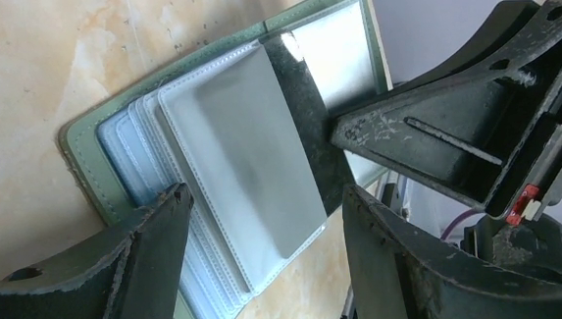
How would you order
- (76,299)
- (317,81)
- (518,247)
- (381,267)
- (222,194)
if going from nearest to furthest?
(76,299)
(381,267)
(222,194)
(317,81)
(518,247)

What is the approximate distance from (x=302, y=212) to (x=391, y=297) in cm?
9.6

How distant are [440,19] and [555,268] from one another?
35.2 centimetres

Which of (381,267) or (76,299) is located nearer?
(76,299)

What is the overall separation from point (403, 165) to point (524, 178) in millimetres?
51

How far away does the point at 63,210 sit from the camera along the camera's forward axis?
0.391 feet

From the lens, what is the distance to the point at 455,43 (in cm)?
55.9

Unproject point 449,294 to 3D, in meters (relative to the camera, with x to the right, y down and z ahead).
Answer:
(0.025, 0.020, 0.065)

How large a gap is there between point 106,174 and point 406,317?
0.313 feet

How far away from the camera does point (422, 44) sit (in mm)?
570

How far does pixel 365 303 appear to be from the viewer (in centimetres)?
11.7

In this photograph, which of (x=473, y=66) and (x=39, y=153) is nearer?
(x=39, y=153)

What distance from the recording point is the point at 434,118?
19.6 cm

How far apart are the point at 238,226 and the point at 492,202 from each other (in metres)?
0.119

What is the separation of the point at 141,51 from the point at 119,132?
0.037m

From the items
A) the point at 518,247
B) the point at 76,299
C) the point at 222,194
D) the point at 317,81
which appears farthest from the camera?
the point at 518,247

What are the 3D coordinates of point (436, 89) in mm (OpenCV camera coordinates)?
(69, -31, 190)

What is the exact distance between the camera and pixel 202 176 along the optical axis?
6.08 inches

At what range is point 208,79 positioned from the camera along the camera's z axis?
0.152 meters

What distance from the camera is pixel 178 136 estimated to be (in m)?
0.145

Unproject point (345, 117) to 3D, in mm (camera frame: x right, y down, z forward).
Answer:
(29, -19, 190)

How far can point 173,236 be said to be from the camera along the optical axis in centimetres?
12.5

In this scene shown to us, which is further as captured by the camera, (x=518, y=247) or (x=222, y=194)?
(x=518, y=247)
